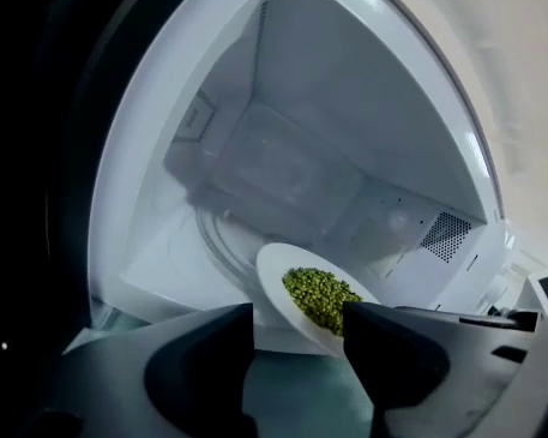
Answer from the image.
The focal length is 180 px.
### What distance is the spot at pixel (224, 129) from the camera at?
Around 27.1 cm.

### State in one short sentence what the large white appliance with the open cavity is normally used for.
It is normally used for heating food.

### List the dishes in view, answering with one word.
plate

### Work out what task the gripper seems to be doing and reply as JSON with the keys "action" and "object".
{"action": "moving into or out of the microwave", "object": "plate of small green food"}

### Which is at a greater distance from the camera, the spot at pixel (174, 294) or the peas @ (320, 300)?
The peas @ (320, 300).

